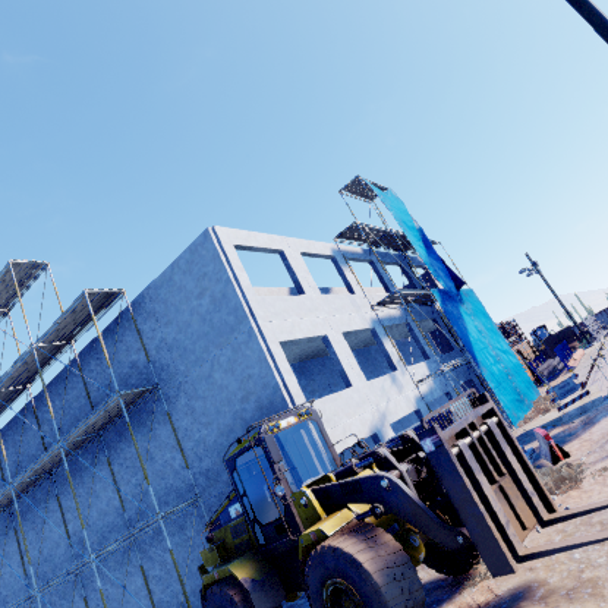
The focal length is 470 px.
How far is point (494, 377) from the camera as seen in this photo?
2425 centimetres

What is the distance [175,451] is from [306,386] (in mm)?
6713

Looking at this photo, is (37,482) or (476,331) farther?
(476,331)

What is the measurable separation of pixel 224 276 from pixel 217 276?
357mm

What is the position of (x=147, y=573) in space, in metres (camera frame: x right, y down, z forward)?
(-5.64, 9.83, 19.00)

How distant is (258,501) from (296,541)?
74.3 inches

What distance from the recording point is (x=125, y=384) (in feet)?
64.7

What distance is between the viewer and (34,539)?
23726mm

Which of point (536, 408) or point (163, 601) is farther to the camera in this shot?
point (536, 408)

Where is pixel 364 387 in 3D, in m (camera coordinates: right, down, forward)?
(2.38, 3.13, 18.17)

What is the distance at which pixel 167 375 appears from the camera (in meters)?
18.2

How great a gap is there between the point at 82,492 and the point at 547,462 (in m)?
18.3

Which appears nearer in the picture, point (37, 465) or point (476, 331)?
point (37, 465)

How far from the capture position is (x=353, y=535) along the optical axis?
7.97 m

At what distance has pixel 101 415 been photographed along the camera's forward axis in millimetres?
17702

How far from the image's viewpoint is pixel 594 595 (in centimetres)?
622

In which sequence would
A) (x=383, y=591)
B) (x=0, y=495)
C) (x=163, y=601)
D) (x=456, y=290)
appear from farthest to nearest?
(x=456, y=290)
(x=0, y=495)
(x=163, y=601)
(x=383, y=591)

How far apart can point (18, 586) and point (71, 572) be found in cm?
706

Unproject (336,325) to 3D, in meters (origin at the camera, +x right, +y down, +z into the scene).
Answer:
(1.39, 0.83, 19.18)

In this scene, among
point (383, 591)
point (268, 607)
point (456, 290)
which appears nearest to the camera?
point (383, 591)

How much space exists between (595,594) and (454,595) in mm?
3058

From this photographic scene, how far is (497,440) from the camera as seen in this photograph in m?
7.69

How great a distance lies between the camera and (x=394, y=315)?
23884mm
